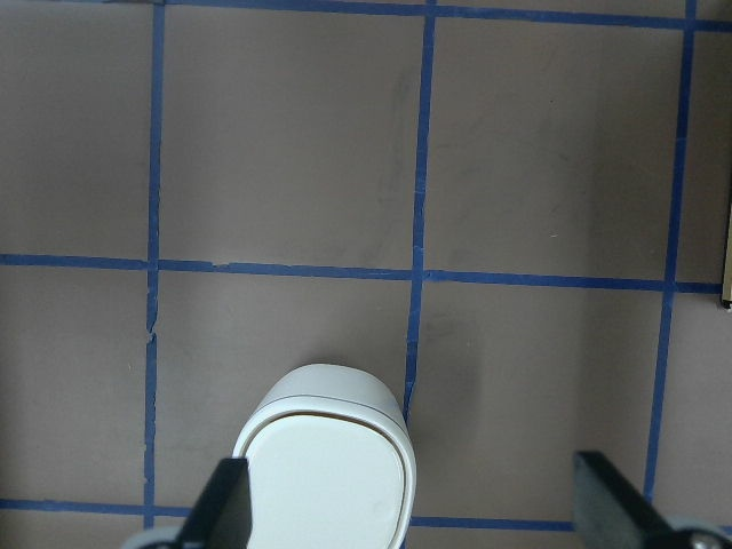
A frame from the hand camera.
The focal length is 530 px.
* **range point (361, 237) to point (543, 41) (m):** 0.239
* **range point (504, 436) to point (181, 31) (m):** 0.474
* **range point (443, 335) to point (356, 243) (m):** 0.119
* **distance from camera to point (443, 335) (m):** 0.495
